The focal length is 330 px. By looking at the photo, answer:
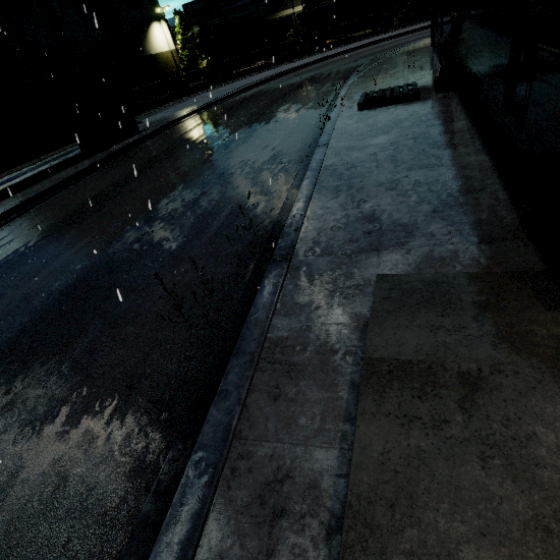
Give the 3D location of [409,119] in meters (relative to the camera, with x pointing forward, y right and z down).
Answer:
(9.11, 3.65, -4.48)

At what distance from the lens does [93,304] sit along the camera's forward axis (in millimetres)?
5801

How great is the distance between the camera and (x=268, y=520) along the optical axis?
2267 millimetres

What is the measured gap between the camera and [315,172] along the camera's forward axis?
24.7 feet

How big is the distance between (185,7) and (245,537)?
72.4 meters

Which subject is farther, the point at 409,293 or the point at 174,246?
the point at 174,246

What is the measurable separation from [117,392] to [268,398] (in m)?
2.09

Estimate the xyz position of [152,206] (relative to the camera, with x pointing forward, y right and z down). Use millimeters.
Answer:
(9391, -3603, -2092)

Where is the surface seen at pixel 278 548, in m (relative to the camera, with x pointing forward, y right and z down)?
(2.12, -0.01, 1.78)

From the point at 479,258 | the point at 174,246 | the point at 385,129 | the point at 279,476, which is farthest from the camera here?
the point at 385,129

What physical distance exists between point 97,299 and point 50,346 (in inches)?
42.7

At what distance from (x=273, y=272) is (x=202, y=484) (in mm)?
2790

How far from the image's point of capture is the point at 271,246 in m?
5.74

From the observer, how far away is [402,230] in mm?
4770

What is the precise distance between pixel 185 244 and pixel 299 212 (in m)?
2.50

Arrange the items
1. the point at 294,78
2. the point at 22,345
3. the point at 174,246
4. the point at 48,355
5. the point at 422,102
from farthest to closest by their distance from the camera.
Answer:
the point at 294,78, the point at 422,102, the point at 174,246, the point at 22,345, the point at 48,355

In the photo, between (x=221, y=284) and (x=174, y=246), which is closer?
(x=221, y=284)

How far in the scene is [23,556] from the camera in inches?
108

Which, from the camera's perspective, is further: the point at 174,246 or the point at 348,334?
the point at 174,246

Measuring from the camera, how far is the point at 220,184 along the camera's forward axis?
9439 millimetres

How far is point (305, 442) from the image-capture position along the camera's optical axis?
2.64 m

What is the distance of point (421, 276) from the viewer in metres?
3.87

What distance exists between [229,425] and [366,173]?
18.8 feet
